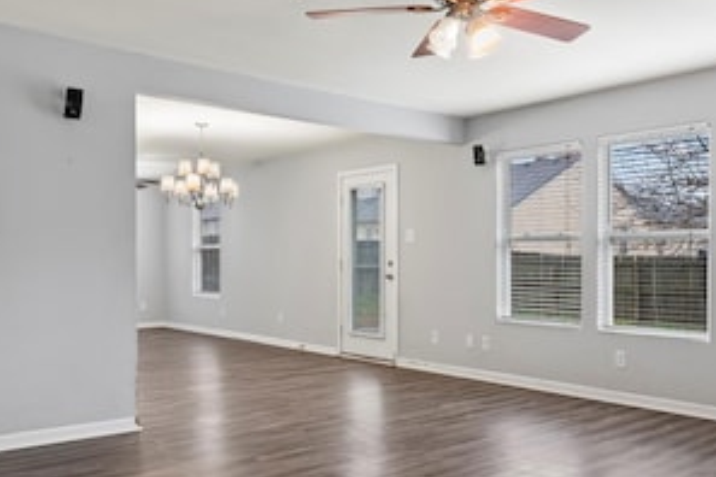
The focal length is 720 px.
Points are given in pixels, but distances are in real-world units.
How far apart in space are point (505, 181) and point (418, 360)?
82.5 inches

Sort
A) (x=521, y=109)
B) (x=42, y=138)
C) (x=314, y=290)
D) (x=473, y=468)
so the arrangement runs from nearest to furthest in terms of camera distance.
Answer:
(x=473, y=468) → (x=42, y=138) → (x=521, y=109) → (x=314, y=290)

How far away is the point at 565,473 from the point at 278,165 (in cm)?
662

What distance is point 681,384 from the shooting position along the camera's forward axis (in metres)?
5.11

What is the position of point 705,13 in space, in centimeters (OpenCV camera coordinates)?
(191, -123, 386)

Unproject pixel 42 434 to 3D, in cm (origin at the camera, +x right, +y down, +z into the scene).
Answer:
(-188, 118, 443)

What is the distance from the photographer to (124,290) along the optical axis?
15.6 feet

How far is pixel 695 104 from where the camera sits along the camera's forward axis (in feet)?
16.7

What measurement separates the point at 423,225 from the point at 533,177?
1.44 m

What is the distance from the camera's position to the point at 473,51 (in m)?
3.34

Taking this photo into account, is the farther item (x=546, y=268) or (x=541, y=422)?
(x=546, y=268)

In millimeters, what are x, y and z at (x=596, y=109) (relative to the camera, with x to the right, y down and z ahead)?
(1942, -1041, 5735)

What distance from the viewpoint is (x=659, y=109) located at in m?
5.30

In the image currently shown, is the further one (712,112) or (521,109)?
(521,109)

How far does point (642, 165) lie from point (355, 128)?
92.1 inches

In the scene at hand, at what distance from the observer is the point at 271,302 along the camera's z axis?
955 cm

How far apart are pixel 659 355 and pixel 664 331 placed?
186 mm

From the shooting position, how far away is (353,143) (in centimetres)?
830

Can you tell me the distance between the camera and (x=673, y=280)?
5257 millimetres

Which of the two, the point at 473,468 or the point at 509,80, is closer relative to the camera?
the point at 473,468

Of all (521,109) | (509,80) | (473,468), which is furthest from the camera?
(521,109)

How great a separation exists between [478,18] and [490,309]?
3832mm

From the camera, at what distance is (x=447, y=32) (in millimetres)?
3267
